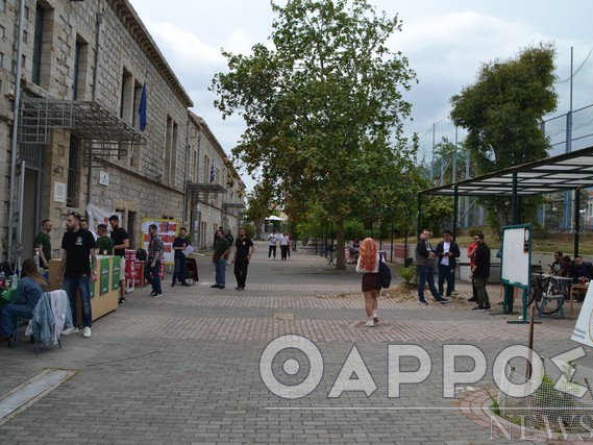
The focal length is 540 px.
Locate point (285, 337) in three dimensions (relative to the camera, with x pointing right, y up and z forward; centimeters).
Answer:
(-18, -182, 863)

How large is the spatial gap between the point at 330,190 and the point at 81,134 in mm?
10377

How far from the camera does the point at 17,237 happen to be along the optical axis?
11.4 meters

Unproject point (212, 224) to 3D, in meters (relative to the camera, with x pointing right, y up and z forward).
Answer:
(-7.90, -0.20, 50.76)

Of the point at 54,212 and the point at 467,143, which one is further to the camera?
the point at 467,143

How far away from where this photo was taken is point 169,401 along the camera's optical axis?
5.26 meters

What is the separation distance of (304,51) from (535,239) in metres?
12.3

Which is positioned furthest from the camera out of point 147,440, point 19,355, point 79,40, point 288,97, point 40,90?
point 288,97

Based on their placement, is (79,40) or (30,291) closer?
(30,291)

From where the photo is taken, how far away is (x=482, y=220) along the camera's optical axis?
982 inches

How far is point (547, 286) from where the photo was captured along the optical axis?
12.1m

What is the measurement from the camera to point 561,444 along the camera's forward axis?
4388 mm

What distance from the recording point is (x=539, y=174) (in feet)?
41.8

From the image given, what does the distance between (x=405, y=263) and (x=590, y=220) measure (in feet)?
24.9

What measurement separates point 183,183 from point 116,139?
18.1 m

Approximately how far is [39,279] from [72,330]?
125 cm

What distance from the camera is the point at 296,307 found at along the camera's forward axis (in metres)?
12.3

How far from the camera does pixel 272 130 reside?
23981mm

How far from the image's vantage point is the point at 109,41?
17.6 m

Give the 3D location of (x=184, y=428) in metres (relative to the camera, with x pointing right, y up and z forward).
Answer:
(-0.94, -1.73, 4.55)

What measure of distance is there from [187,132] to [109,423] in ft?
97.8

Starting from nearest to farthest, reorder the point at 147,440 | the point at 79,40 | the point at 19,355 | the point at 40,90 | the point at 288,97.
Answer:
1. the point at 147,440
2. the point at 19,355
3. the point at 40,90
4. the point at 79,40
5. the point at 288,97

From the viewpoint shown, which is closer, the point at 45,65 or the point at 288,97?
the point at 45,65
